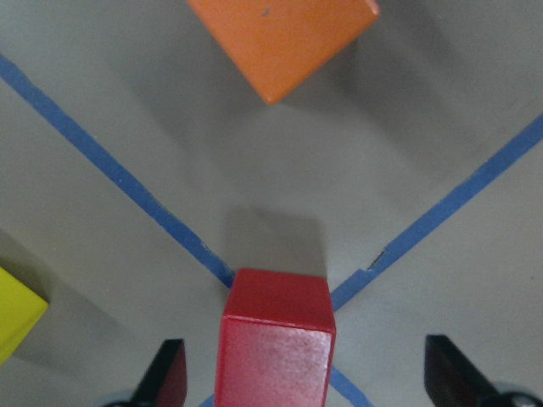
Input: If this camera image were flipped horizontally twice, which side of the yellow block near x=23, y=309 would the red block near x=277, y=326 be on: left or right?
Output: right
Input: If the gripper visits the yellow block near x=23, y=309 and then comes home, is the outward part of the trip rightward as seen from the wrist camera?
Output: no
